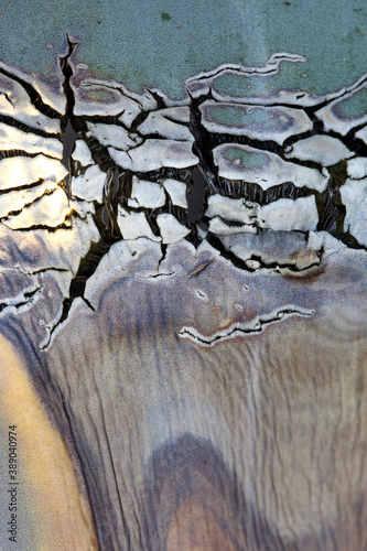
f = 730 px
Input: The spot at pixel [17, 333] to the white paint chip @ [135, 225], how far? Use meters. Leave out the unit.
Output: 0.043
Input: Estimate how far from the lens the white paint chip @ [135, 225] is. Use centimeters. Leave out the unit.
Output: 19.4
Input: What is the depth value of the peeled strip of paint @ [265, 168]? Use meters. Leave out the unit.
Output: 0.193
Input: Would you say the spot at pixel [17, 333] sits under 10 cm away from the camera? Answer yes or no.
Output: No
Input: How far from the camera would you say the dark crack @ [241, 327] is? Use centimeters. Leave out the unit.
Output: 19.5
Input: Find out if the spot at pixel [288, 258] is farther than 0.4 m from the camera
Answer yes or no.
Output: No
